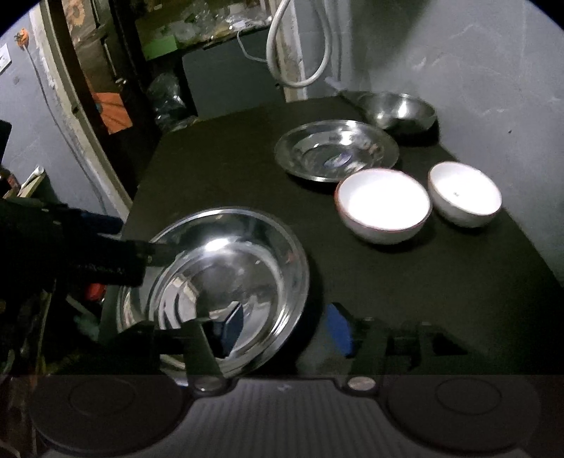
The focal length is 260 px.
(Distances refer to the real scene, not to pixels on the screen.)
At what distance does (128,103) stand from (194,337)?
66.18 inches

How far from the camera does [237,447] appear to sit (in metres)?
0.035

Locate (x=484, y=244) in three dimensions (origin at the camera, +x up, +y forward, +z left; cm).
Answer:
(-0.3, 21.4, -20.6)

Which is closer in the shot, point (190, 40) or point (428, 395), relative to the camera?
point (428, 395)

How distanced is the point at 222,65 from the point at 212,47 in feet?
0.328

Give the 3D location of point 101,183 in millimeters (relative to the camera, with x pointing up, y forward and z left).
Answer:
(215, 773, 674)

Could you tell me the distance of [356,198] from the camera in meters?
0.241

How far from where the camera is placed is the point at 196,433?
3.7 cm

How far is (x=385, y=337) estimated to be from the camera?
8.0cm

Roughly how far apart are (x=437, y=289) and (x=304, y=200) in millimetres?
168

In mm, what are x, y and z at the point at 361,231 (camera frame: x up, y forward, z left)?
(9, 215, -64)

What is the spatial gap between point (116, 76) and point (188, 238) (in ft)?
5.094

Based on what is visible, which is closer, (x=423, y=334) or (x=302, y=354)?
(x=423, y=334)

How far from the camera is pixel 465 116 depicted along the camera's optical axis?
264mm

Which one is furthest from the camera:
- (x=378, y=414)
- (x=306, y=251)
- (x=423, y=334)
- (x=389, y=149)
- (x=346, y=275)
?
(x=389, y=149)

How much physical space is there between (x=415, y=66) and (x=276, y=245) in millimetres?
387

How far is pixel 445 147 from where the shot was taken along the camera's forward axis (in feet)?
1.101

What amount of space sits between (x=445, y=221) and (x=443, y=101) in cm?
20.8

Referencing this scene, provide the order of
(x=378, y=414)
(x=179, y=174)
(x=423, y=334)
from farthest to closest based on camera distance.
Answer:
(x=179, y=174), (x=423, y=334), (x=378, y=414)

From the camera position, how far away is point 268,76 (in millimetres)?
977

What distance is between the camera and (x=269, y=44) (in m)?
0.495

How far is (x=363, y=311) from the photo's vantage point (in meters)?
0.194

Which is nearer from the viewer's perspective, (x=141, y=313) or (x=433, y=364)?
(x=433, y=364)
